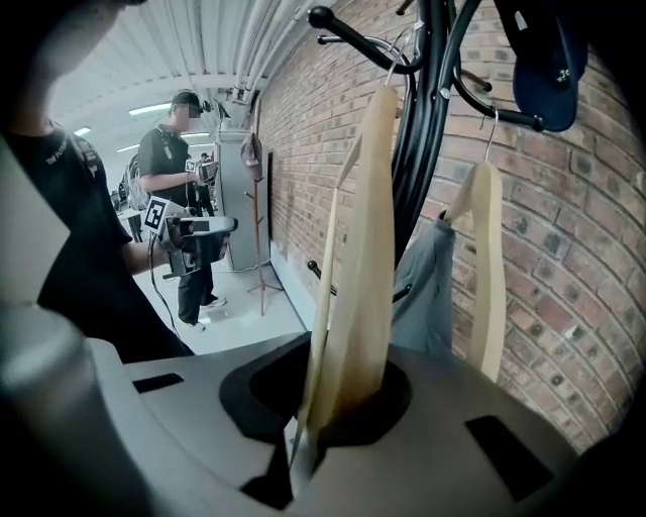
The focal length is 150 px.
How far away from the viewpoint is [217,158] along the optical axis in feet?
3.746

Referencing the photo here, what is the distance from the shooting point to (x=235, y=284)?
1707 mm

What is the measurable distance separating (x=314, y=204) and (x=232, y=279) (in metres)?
1.521

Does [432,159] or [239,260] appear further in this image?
[239,260]

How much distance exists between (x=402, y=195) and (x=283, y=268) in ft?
5.362

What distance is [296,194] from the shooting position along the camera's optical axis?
109.3 cm

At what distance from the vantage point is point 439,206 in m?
0.338

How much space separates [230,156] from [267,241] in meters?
1.094

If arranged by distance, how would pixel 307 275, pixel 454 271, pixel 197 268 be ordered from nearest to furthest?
pixel 197 268, pixel 454 271, pixel 307 275

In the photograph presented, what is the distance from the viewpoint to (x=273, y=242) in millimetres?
1942

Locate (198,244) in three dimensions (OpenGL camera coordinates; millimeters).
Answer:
(-255, 24, -262)

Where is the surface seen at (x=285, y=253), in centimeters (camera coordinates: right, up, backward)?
(-39.6, 3.0, -158.9)

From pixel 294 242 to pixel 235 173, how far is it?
3.159ft

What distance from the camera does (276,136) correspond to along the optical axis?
128.5cm

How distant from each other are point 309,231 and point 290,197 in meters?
0.419

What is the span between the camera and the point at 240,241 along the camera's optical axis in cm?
170.4

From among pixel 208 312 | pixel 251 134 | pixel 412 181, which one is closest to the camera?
pixel 412 181

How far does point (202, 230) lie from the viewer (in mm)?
229

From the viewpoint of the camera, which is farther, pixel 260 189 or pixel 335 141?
pixel 260 189

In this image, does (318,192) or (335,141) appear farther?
(318,192)

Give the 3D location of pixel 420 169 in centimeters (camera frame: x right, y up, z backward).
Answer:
(10.1, 9.0, -12.8)

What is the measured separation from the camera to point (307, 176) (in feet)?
2.975

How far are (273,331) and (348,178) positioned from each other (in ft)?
4.481
